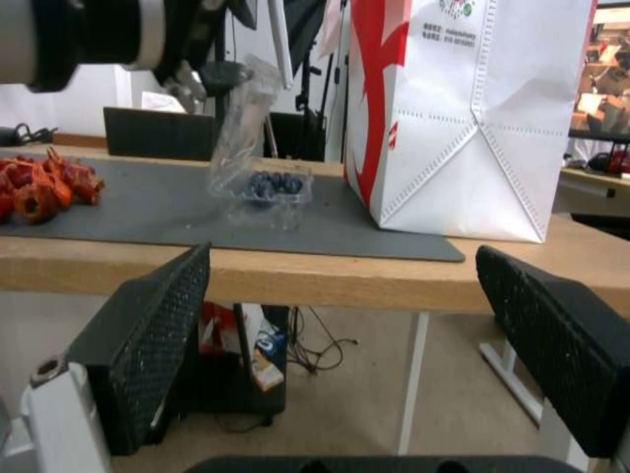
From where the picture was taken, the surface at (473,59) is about 12.7in away.
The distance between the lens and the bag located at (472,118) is 13.2in.
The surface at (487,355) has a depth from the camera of 66.9in.
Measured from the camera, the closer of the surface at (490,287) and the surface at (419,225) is the surface at (490,287).
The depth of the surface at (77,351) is 2.6in.
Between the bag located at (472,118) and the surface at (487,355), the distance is 65.4in.
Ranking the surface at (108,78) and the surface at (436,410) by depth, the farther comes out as the surface at (436,410).
